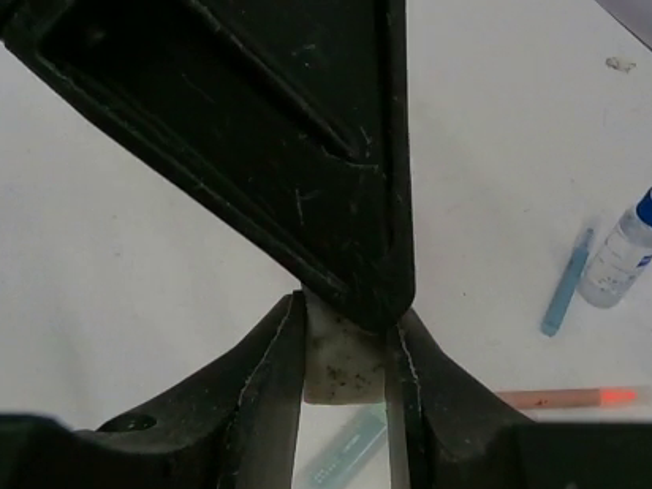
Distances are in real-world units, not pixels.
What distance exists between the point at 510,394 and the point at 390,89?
32.3cm

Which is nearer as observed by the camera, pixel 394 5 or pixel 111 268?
pixel 394 5

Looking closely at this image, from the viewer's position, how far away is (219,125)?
10.8 cm

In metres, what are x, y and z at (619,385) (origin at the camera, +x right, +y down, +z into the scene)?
(0.198, 0.095, 0.403)

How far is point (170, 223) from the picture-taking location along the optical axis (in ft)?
1.54

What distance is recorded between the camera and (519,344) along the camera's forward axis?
419 mm

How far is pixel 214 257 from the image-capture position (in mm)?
452

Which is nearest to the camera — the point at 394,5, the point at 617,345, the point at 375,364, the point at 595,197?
the point at 394,5

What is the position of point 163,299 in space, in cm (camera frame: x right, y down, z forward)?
(-10.9, 3.8, 43.0)

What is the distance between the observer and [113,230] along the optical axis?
46.3cm

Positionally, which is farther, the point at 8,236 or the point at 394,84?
the point at 8,236

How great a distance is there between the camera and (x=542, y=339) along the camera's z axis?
0.42 metres

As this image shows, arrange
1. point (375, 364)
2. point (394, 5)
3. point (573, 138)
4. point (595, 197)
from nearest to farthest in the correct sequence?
point (394, 5)
point (375, 364)
point (595, 197)
point (573, 138)

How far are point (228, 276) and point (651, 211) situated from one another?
28.2cm

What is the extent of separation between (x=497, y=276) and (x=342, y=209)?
0.36 meters

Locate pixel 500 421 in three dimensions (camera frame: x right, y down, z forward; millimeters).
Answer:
(22, 22, 76)

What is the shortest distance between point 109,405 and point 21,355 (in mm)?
69

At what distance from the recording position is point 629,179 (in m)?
0.52

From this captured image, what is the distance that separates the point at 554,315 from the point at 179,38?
1.250ft

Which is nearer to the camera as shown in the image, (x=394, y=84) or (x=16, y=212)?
(x=394, y=84)

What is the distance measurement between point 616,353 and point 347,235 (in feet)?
1.21

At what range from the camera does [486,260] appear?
1.510 feet

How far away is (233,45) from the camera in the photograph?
10.3 cm
